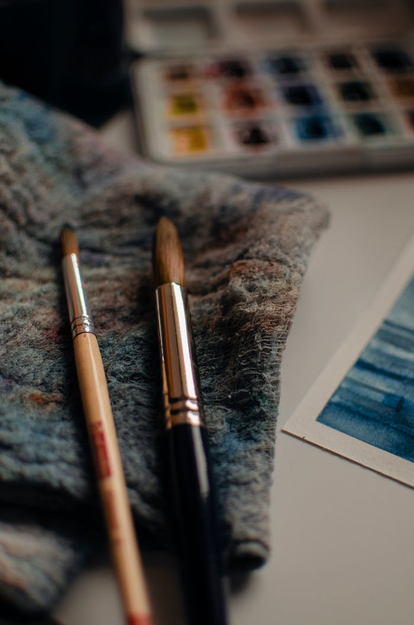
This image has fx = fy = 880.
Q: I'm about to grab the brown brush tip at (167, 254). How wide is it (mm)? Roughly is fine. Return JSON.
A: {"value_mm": 8}
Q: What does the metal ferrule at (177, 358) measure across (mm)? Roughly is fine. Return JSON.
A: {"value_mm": 8}
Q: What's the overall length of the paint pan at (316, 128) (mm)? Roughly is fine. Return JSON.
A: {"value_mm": 17}
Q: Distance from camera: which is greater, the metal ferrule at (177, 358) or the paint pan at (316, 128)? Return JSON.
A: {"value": "paint pan"}
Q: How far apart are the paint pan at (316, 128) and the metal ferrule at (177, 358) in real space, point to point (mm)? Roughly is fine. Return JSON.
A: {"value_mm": 133}
